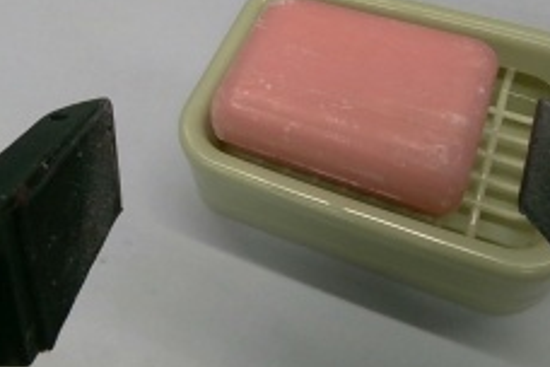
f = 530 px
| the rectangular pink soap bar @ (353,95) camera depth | 0.150 m |
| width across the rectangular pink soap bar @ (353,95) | 0.073 m |
